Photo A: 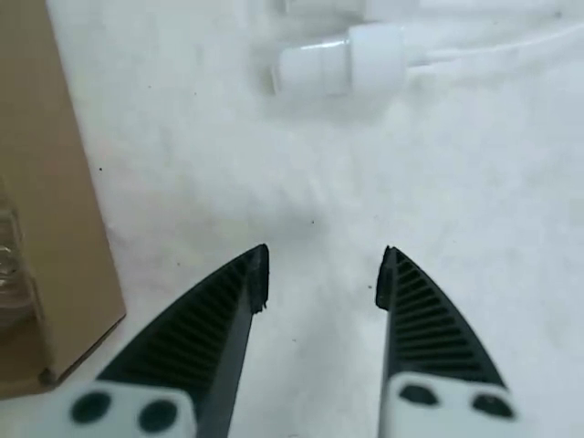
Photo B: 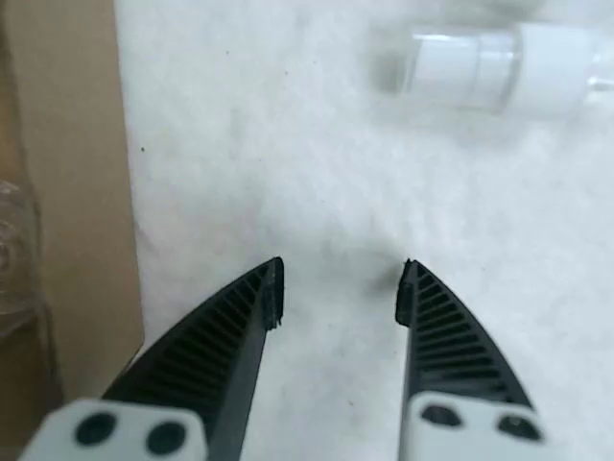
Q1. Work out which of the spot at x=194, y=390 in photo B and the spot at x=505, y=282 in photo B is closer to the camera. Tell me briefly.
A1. The spot at x=194, y=390 in photo B is closest.

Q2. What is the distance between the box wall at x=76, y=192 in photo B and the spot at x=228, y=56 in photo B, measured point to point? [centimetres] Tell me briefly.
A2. roughly 5.4 centimetres

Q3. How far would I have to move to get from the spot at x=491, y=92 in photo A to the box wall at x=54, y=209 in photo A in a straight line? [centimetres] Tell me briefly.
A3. About 14.5 centimetres apart.

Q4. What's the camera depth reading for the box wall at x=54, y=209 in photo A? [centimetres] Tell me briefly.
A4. Looks like 11.8 centimetres.

